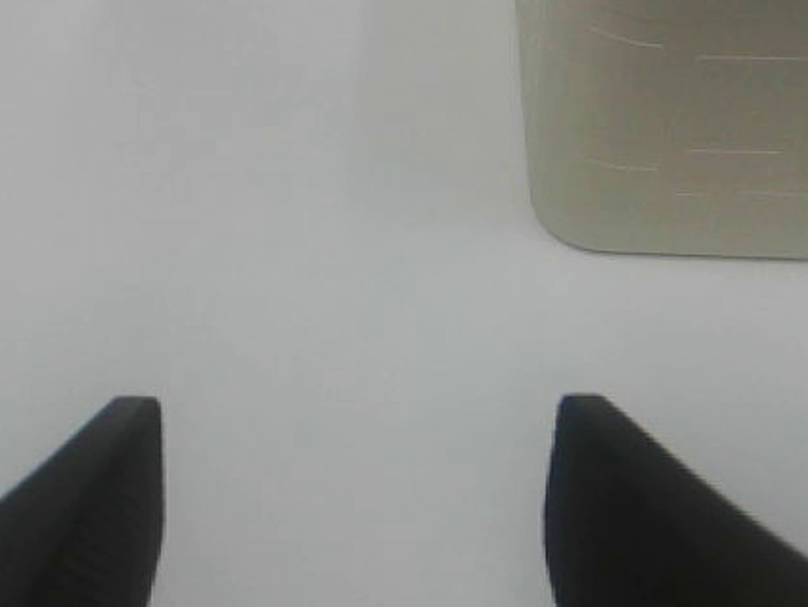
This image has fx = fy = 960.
left or right of the jaws: the beige basket seen at (736, 77) From what I can see, right.
How far forward until the jaws are level with the beige basket seen at (736, 77)? I need it in inches. Roughly 9.0 in.
